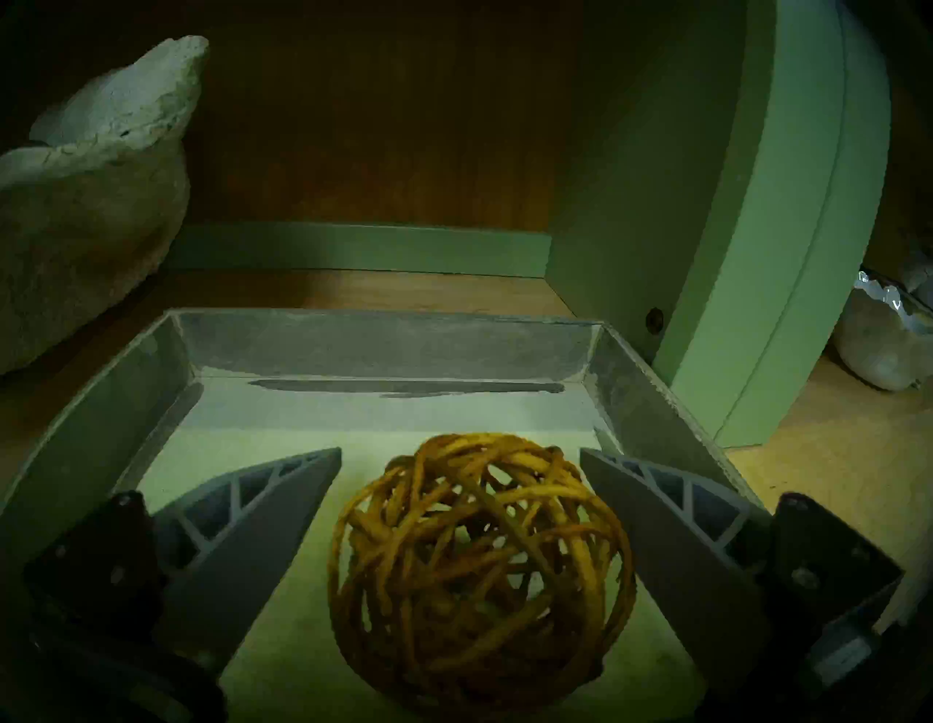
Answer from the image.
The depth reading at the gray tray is 19.7cm.
